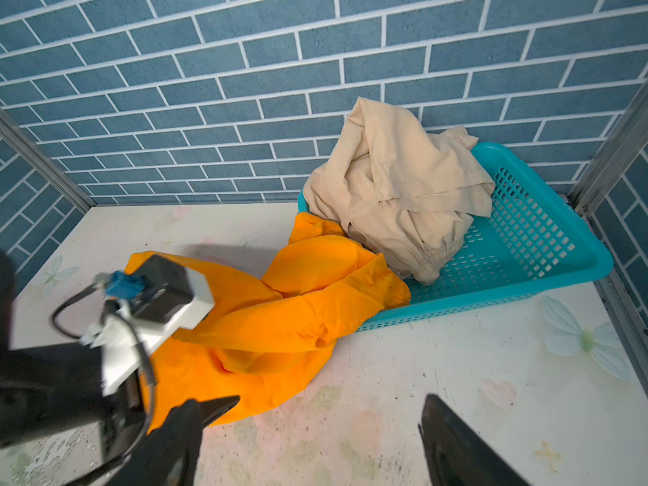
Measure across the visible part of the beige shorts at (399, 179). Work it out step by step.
Real size: about 22.0 cm
Edge pixels: (340, 136), (468, 228)
Apparent size = sqrt((468 - 340)^2 + (228 - 136)^2) = 158 px
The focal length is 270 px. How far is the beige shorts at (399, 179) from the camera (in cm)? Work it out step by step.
Depth = focal length * real size / apparent size = 270 * 22.0 / 158 = 37.6 cm
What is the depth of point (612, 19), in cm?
33.1
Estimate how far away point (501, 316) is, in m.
0.402
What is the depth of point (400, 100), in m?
0.445
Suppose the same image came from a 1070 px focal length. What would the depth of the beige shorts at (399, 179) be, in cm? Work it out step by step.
Depth = focal length * real size / apparent size = 1070 * 22.0 / 158 = 149.0 cm
